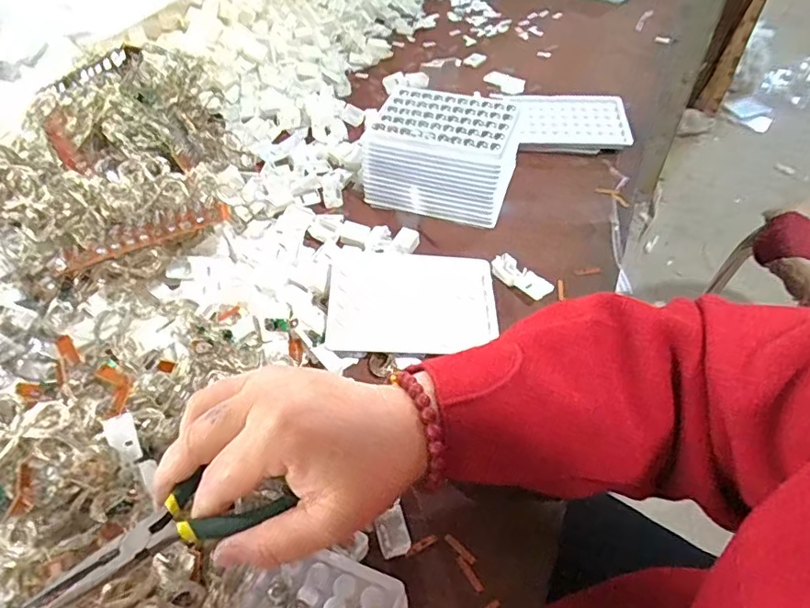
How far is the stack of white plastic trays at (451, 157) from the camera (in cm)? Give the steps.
Edges: (361, 141), (516, 165)
True size ≈ 14.6 cm
Apparent size = √((516 - 361)² + (165 - 141)²) = 157 px
Focal length ≈ 560 px
Distance = focal length × true size / apparent size = 560 × 14.6 / 157 = 52.1 cm
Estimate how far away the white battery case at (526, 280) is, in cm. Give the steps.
Edges: (492, 259), (546, 296)
True size ≈ 5.4 cm
Apparent size = √((546 - 492)² + (296 - 259)²) = 65 px
Distance = focal length × true size / apparent size = 560 × 5.4 / 65 = 46.5 cm
